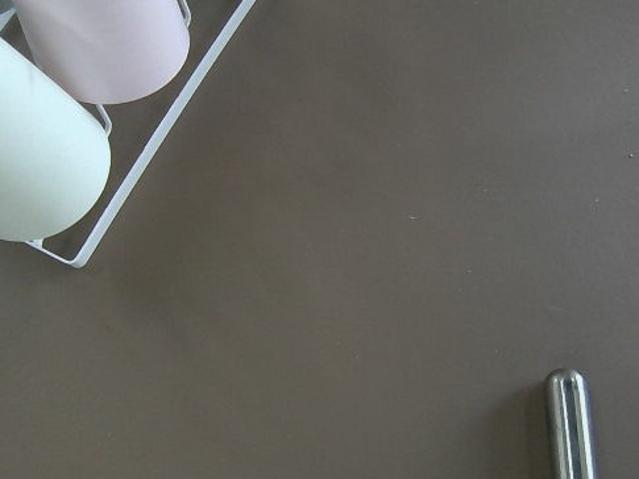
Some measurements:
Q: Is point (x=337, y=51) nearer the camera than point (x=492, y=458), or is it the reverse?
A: The closer one is point (x=492, y=458).
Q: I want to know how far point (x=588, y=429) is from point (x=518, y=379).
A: roughly 0.048 meters
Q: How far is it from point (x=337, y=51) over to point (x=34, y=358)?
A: 0.269 meters
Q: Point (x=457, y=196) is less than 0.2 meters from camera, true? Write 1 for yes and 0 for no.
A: 0
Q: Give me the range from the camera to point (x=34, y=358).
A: Its depth is about 0.363 meters.
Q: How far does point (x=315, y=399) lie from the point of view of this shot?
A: Roughly 0.362 meters.
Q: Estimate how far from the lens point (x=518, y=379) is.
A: The camera is 0.369 meters from point (x=518, y=379).
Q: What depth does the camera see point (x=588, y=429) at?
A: Somewhere near 0.346 meters.
